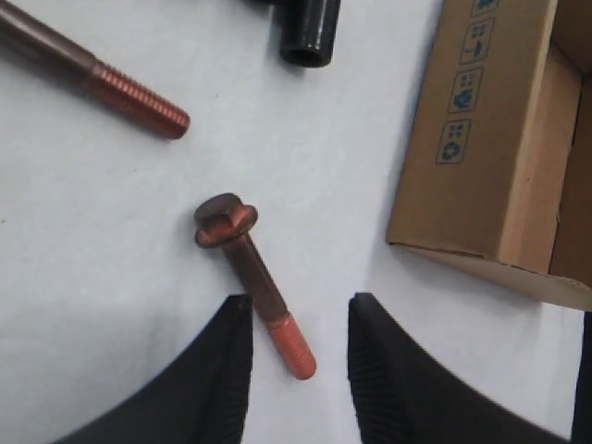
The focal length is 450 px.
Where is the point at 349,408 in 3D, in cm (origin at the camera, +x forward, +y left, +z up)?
(17.9, -1.9, -8.0)

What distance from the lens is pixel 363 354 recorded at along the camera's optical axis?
10.1 cm

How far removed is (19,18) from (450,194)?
5.74 inches

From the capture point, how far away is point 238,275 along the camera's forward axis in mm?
144

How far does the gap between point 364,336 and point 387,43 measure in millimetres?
127

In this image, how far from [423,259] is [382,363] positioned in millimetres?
123

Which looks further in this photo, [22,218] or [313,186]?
[313,186]

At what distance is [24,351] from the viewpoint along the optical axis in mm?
115

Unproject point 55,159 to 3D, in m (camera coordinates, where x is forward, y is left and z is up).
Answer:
(0.118, 0.063, 0.011)

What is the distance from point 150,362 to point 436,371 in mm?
88

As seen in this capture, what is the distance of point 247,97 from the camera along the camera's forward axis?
15.0 centimetres

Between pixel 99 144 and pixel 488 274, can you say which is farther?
pixel 488 274

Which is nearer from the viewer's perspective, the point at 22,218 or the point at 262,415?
the point at 22,218

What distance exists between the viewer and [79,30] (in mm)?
121

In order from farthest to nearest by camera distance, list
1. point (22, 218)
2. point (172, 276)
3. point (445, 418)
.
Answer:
point (172, 276), point (22, 218), point (445, 418)

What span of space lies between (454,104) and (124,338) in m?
0.147

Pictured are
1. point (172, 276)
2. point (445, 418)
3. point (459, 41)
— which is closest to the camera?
point (445, 418)

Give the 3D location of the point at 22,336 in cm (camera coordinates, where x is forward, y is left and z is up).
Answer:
(11.5, 7.0, -3.3)

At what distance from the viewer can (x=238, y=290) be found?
0.150 metres

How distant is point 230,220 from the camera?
128 mm

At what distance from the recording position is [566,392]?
11.11 inches

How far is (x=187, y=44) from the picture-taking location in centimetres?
13.8

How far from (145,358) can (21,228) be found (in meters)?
0.049
